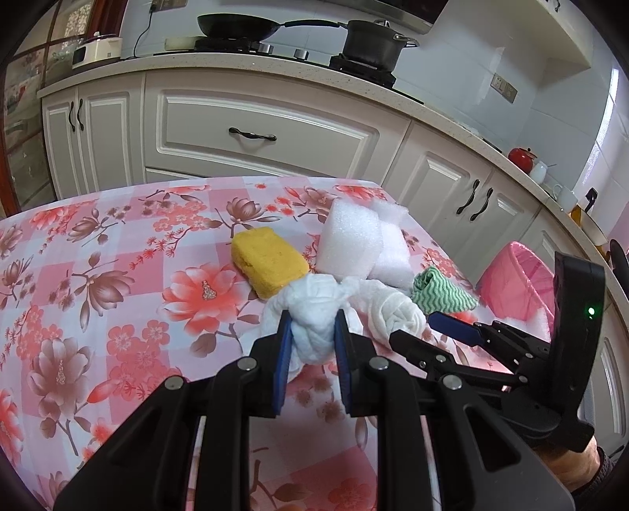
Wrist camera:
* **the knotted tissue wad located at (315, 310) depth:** 118mm
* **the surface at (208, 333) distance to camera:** 172mm
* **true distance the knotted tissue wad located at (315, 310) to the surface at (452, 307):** 183mm
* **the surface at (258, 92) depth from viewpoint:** 470mm
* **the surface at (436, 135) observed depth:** 497mm
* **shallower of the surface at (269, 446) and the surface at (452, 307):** the surface at (269, 446)
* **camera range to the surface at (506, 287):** 289mm
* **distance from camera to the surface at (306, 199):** 354mm
